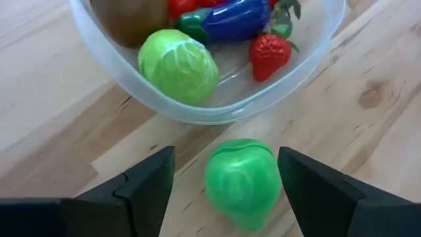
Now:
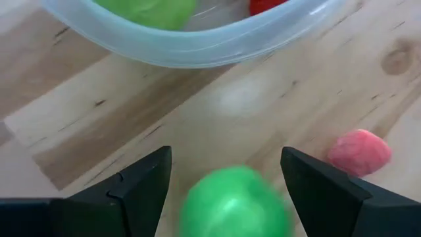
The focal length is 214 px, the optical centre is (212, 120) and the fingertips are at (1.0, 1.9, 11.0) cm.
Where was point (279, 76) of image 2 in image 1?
[280, 117]
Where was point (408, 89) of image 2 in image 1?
[384, 118]
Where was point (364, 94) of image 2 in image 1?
[348, 125]
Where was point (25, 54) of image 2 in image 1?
[103, 119]
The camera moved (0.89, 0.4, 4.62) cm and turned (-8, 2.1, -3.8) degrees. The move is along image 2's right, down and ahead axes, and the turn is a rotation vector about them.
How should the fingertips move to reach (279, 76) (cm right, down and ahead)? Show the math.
Match in image 1: (280, 117)
Lens distortion: small, but the parallax is too slight for a reliable depth
Depth by eye ~ 13.4 cm
Right of the camera = (x - centre x) * depth / focal length = (279 - 212) * 13.4 / 214 = 4.2 cm
Down from the camera = (y - centre y) * depth / focal length = (76 - 120) * 13.4 / 214 = -2.8 cm
From the fingertips = (right, down, depth) - fingertips = (4.2, -2.8, 13.4) - (1.0, 1.9, 11.0) = (3.2, -4.7, 2.4) cm
Is that point where the fingertips would close? no
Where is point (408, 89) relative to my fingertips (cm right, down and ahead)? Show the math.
Match in image 1: (384, 118)
Lens distortion: small
With the camera's turn undone = (384, 118) rotated by (8, -2.1, 3.8) degrees = (373, 99)
Shift in x = 373 - 408 = -35 px
Pixels from centre = 373 - 212 = 161 px
Depth = (focal length * move right - pixels from centre * move ahead) / shift = (214 * 0.89 - 161 * 4.62) / (-35) = (190.46 - 743.82) / (-35) = -553.36 / (-35) = 15.8 cm
Right of the camera ~ 14.7 cm
Down from the camera ~ -2.4 cm
From the fingertips = (right, down, depth) - fingertips = (14.7, -2.4, 15.8) - (1.0, 1.9, 11.0) = (13.7, -4.3, 4.8) cm
Is that point where the fingertips would close? no
